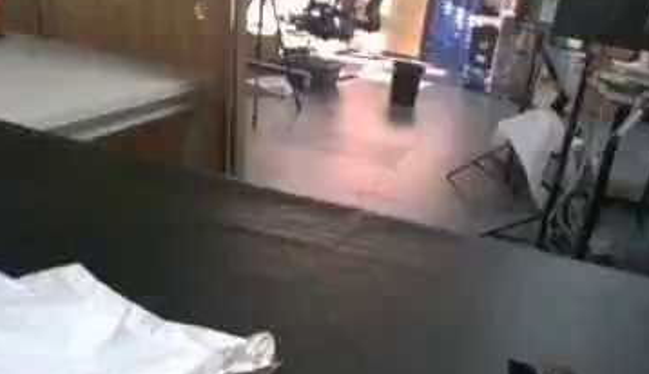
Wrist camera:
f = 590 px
Q1. Determine the distance from the surface at (504, 224) to the surface at (26, 69). Measure in cm. Roughly is fine. Format: JSON
A1. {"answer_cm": 225}

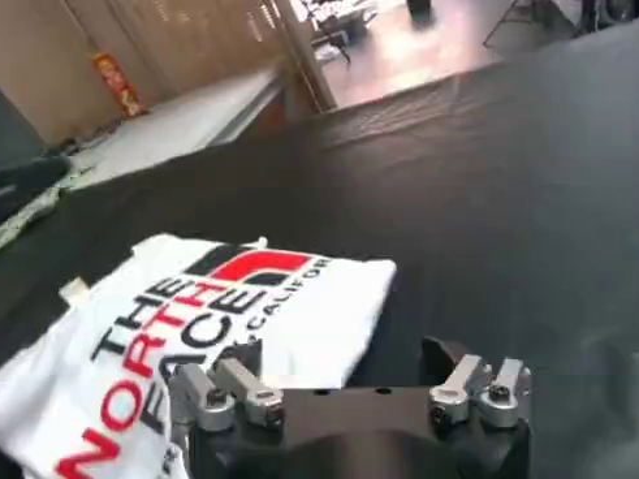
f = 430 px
Q2. Determine the distance from the surface at (188, 80) to the surface at (26, 44). Measure in cm. Roughly is fine. Format: JSON
A2. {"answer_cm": 69}

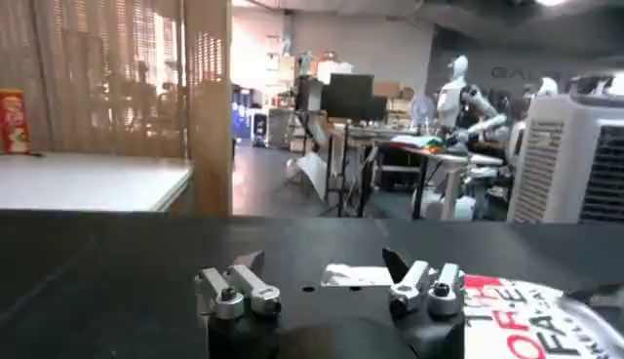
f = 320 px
Q3. Determine the distance from the surface at (478, 147) to the surface at (563, 218). Measure in cm. Roughly is fine. Format: JSON
A3. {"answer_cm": 167}

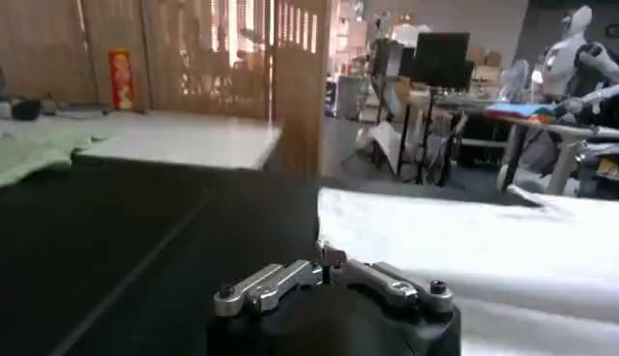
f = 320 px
Q4. Determine the distance from the surface at (125, 293) to the surface at (126, 20). Measure in cm. Roughly is fine. Format: JSON
A4. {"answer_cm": 127}

